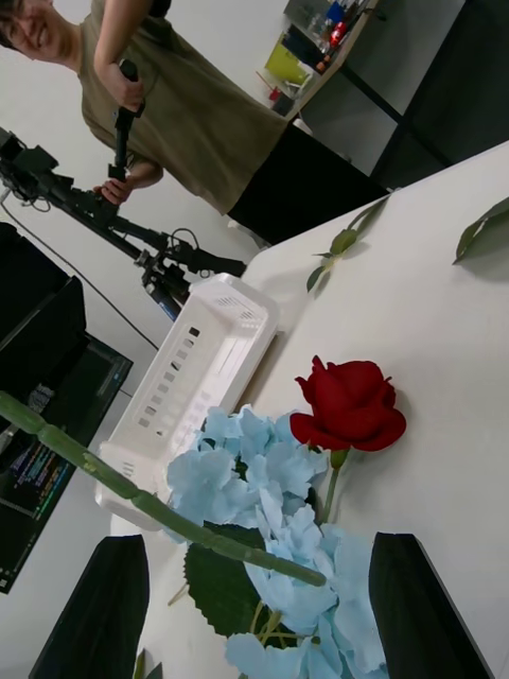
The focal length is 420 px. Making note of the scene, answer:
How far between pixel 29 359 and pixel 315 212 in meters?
1.205

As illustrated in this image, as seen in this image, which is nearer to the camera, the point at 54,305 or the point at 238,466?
the point at 54,305

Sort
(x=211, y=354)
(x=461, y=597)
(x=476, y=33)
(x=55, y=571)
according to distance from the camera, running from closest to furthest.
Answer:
1. (x=461, y=597)
2. (x=211, y=354)
3. (x=55, y=571)
4. (x=476, y=33)

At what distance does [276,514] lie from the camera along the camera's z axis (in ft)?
0.807

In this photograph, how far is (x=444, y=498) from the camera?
0.836 feet

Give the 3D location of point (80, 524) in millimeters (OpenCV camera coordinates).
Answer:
(-813, 884, 1990)

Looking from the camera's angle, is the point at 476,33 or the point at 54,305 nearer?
the point at 54,305

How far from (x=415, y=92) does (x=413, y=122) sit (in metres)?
0.258

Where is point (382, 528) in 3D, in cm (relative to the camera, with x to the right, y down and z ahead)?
(9.1, 12.9, 28.4)

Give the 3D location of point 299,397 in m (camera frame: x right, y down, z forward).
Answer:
(0.058, 0.065, 0.481)

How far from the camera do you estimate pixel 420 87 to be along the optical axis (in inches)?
102.59

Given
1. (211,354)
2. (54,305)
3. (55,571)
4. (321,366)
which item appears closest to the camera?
(54,305)

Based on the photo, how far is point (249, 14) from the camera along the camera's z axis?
7.163 feet

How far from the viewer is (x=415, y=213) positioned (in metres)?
0.462

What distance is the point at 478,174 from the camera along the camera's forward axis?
1.297ft

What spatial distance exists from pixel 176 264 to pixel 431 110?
207.6 centimetres

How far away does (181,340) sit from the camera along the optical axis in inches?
32.19

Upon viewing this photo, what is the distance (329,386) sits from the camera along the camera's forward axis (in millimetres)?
320

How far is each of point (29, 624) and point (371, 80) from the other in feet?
11.376

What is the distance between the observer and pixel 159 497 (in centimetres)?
67.0

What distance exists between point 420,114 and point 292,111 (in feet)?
3.093

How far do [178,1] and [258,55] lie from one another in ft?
1.518

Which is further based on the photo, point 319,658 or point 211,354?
point 211,354
